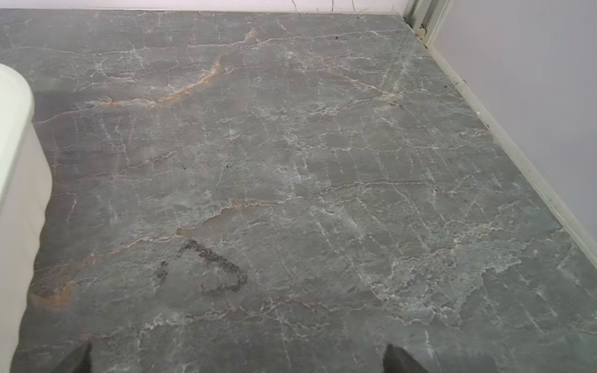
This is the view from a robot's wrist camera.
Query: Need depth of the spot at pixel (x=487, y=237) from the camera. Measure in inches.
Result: 9.2 in, roughly.
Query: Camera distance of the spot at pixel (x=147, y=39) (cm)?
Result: That's 30.6 cm.
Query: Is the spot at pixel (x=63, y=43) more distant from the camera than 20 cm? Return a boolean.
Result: true
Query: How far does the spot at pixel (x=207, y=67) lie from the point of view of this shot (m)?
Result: Looks like 0.293 m.
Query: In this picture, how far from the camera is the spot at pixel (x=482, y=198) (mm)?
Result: Somewhere near 255 mm.
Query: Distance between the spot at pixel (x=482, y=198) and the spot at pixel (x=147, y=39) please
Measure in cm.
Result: 31.1 cm
